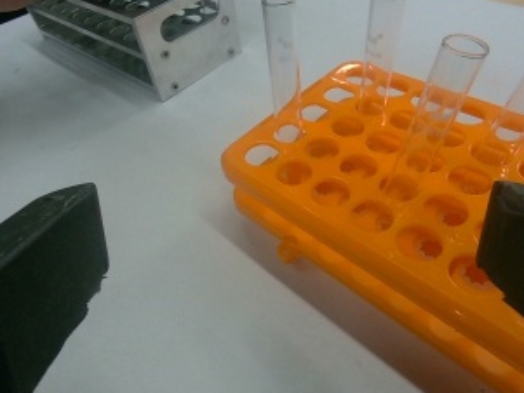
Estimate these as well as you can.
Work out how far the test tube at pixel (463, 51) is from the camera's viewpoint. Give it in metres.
0.121 m

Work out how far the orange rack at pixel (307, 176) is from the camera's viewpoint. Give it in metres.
0.190 m

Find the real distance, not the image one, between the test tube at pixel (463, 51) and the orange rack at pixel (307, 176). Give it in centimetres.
8.9 cm

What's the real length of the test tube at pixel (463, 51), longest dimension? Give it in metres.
0.072 m

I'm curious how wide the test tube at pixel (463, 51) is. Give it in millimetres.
13 mm

